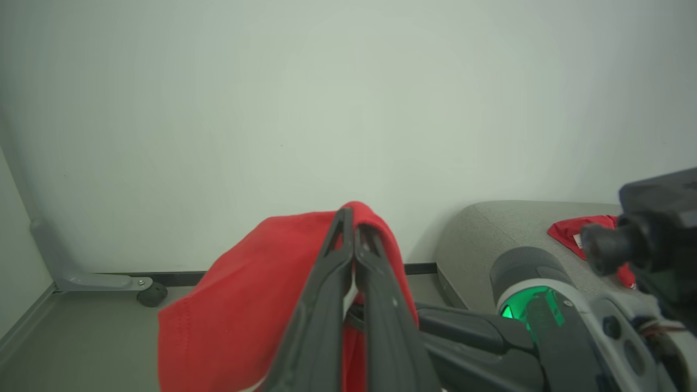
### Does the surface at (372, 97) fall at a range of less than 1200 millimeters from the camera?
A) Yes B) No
A)

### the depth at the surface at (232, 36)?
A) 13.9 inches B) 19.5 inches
B)

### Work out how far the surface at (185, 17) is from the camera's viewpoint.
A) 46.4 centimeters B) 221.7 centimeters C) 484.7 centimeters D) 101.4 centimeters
A)

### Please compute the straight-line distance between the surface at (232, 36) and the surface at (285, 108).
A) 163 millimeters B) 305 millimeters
A)

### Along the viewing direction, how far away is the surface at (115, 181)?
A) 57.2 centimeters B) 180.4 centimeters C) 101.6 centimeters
A)

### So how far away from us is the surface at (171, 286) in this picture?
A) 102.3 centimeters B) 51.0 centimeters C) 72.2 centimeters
C)

